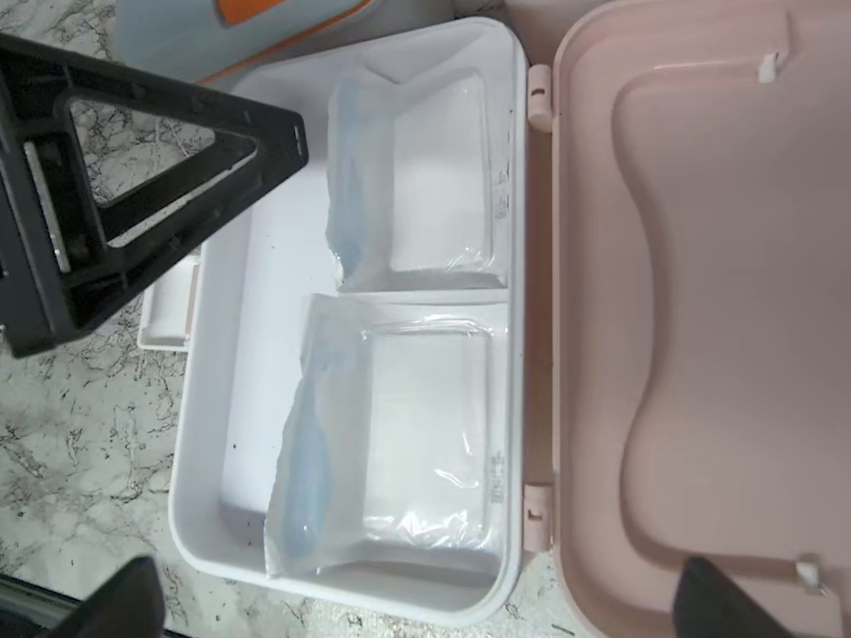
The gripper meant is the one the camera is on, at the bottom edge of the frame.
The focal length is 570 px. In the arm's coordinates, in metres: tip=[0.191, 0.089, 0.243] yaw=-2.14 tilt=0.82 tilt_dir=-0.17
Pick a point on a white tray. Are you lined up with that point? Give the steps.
White tray: at (226, 394)
Going straight down, the gripper lands at: (548, 522)
Offset right in the picture: about -0.158 m
Offset up in the picture: about 0.045 m
Picture right, in the arm's axes = (cos(yaw), sin(yaw)) = (cos(-2.14), sin(-2.14)) = (-0.539, -0.842)
Picture up, in the arm's axes = (-sin(yaw), cos(yaw)) = (0.842, -0.539)
Move = offset right * picture right + offset up * picture up = -0.158 * (-0.539, -0.842) + 0.045 * (0.842, -0.539) = (0.123, 0.109) m
Target = tip + move = (0.191, 0.089) + (0.123, 0.109) = (0.314, 0.198) m
Distance to move = sqrt(0.123^2 + 0.109^2) = 0.164 m
Lined up (within 0.02 m)? 0.164 >= 0.02, so no
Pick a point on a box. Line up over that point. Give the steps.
Box: at (412, 194)
Going straight down, the gripper lands at: (548, 522)
Offset right in the picture: about -0.057 m
Offset up in the picture: about 0.125 m
Picture right, in the arm's axes = (cos(yaw), sin(yaw)) = (cos(-2.14), sin(-2.14)) = (-0.539, -0.842)
Picture up, in the arm's axes = (-sin(yaw), cos(yaw)) = (0.842, -0.539)
Move = offset right * picture right + offset up * picture up = -0.057 * (-0.539, -0.842) + 0.125 * (0.842, -0.539) = (0.136, -0.019) m
Target = tip + move = (0.191, 0.089) + (0.136, -0.019) = (0.327, 0.070) m
Distance to move = sqrt(0.136^2 + (-0.019)^2) = 0.137 m
Lined up before moving (within 0.02 m)? 0.137 >= 0.02, so no
